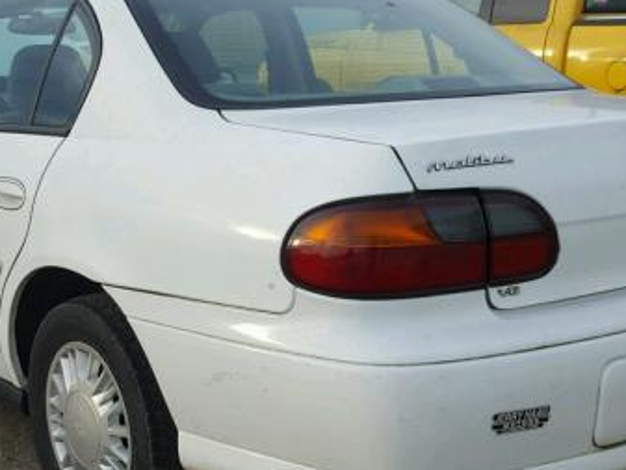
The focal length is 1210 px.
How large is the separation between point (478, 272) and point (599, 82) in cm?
494

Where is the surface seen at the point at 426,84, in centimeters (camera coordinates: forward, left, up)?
(330, -31, 41)

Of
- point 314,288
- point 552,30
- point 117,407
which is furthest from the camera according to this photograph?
point 552,30

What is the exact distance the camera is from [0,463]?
3699 mm

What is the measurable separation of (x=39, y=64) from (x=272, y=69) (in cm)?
67

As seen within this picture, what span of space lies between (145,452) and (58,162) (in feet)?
2.52

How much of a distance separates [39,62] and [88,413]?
1005 mm

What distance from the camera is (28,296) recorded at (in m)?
3.25

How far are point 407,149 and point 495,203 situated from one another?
0.21 meters

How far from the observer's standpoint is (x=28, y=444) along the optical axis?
3859 millimetres

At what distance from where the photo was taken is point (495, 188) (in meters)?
2.47

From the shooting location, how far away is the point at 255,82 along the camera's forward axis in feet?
10.1

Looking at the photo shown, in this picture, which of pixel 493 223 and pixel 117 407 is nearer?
pixel 493 223

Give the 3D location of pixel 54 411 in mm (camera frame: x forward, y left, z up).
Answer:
(3157, 678, -463)

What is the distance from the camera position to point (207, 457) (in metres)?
2.64

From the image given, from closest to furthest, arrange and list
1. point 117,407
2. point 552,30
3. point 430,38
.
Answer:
point 117,407 → point 430,38 → point 552,30

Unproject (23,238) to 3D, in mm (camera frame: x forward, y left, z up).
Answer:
(3101, 744, -10)

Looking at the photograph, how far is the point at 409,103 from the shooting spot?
3022mm

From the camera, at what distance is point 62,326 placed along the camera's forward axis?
3.02 m

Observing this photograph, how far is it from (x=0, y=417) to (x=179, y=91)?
174 centimetres

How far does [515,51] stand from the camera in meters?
3.79

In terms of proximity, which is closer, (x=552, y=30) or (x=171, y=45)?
(x=171, y=45)
